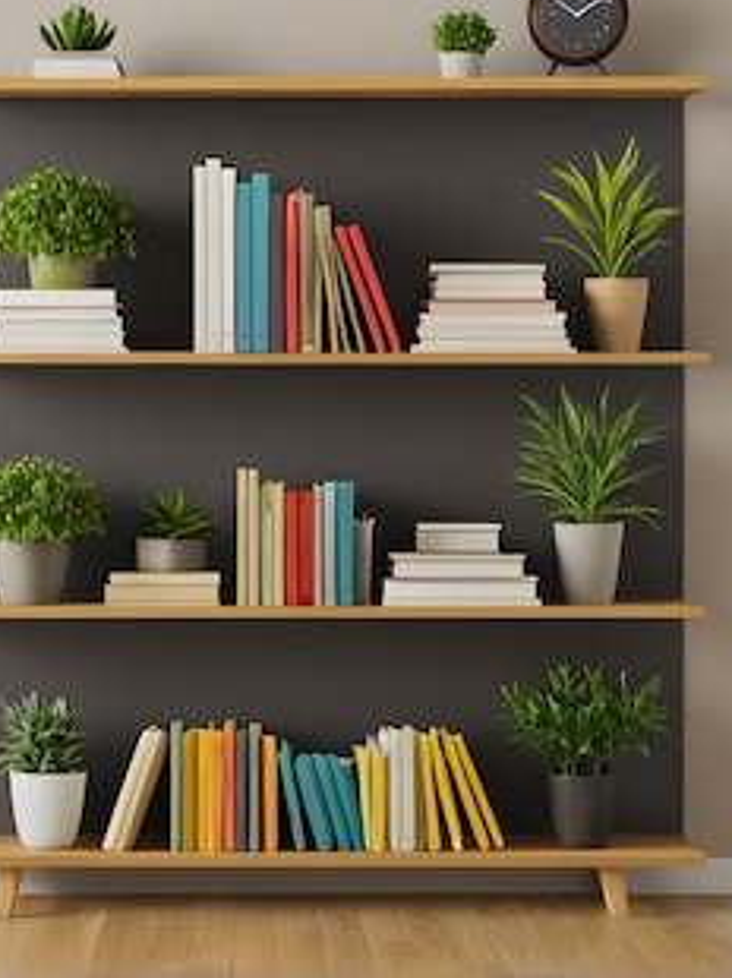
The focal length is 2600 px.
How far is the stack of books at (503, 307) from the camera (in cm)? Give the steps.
Opposite edges: (417, 317), (567, 317)
Physical size ≈ 30.1 cm
Size in the image = 567 - 417 = 150 px
Distance = focal length · physical size / size in the image = 2600 · 30.1 / 150 = 521.7 cm
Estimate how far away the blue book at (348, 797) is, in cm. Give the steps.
Opposite edges: (341, 757), (357, 850)
Physical size ≈ 18.8 cm
Size in the image = √((357 - 341)² + (850 - 757)²) = 94 px
Distance = focal length · physical size / size in the image = 2600 · 18.8 / 94 = 520.0 cm
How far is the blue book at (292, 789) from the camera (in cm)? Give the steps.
Opposite edges: (280, 741), (301, 851)
Physical size ≈ 22.4 cm
Size in the image = √((301 - 280)² + (851 - 741)²) = 112 px
Distance = focal length · physical size / size in the image = 2600 · 22.4 / 112 = 520.0 cm
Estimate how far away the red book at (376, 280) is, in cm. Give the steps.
Opposite edges: (353, 223), (398, 353)
Physical size ≈ 27.4 cm
Size in the image = √((398 - 353)² + (353 - 223)²) = 138 px
Distance = focal length · physical size / size in the image = 2600 · 27.4 / 138 = 516.2 cm
